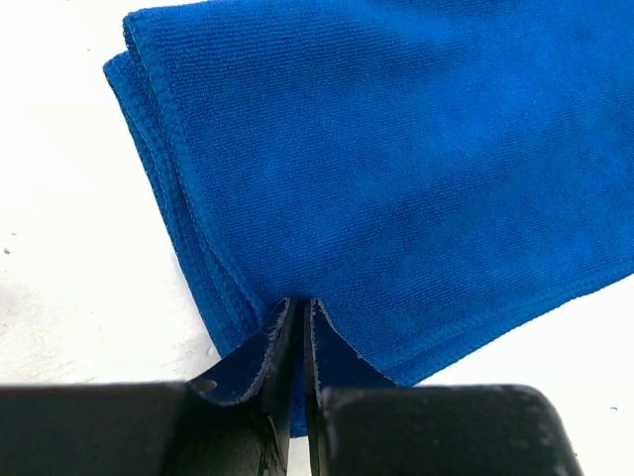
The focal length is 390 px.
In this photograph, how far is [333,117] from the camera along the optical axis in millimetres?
151

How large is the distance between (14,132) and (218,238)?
0.08m

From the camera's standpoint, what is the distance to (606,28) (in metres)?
0.17

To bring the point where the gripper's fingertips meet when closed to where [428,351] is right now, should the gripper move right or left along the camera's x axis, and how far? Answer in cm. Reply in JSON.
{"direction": "right", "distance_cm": 5.2}

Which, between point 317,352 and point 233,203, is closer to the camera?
point 317,352

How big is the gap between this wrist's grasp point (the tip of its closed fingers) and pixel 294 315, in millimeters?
20

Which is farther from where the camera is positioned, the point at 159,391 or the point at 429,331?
the point at 429,331

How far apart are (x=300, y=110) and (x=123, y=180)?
71mm

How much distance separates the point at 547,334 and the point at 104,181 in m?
0.20

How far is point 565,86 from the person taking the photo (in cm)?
16.9

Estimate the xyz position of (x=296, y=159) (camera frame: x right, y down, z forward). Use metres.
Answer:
(-0.010, -0.031, 0.148)

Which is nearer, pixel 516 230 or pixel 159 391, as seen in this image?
pixel 159 391

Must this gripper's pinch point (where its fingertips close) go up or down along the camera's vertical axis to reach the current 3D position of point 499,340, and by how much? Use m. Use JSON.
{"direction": "down", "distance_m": 0.022}

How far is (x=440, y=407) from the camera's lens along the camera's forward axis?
33 millimetres

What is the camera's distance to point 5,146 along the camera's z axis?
0.13m

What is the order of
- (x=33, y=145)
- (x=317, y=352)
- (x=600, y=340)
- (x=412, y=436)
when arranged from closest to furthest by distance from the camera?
(x=412, y=436), (x=317, y=352), (x=33, y=145), (x=600, y=340)

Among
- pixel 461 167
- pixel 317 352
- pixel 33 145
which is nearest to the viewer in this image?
pixel 317 352

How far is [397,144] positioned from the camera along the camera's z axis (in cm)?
15.6

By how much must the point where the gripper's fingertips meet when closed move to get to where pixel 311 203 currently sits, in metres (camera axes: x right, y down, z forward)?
(0.004, -0.039, 0.000)

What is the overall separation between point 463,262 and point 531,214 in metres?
0.04

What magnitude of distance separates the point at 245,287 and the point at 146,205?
4.7 centimetres

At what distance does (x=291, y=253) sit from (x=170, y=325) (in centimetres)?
5.3

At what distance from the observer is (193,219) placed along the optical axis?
143 mm

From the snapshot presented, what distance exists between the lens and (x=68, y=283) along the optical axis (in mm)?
137

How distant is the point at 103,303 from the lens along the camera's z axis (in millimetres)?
140

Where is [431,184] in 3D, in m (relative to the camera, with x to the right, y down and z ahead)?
(0.043, -0.023, 0.155)

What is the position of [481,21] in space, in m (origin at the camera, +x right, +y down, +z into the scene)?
(0.068, -0.094, 0.163)
